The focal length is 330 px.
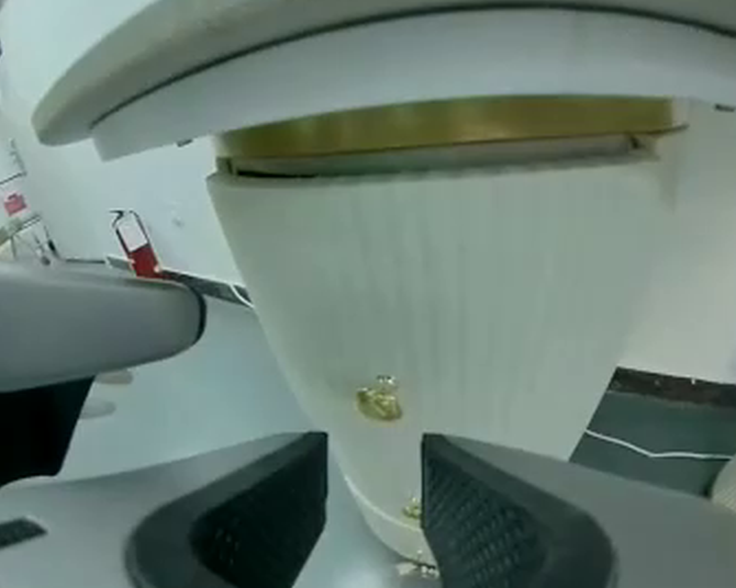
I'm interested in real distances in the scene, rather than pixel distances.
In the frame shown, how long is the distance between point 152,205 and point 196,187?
41.4 centimetres

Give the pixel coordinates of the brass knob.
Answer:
[376, 400]

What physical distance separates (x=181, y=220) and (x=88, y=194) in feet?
3.50

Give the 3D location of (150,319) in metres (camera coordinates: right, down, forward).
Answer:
(-0.065, 0.008, 0.090)

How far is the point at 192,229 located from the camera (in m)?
1.29

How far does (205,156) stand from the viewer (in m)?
1.01

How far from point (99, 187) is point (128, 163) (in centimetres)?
52.3

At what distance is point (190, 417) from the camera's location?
0.99 meters

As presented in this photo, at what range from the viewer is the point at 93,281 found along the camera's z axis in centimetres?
7.5

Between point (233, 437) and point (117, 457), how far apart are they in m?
0.45

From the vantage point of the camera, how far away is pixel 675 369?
640 mm

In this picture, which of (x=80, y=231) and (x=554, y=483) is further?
(x=80, y=231)

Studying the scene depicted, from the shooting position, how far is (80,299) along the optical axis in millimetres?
72

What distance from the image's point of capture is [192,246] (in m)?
1.37

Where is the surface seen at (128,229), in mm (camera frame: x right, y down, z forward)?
(-1148, -299, 1393)

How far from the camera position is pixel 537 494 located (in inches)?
2.56

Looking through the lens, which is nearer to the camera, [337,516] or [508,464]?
[508,464]

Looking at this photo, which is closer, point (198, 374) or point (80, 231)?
point (198, 374)
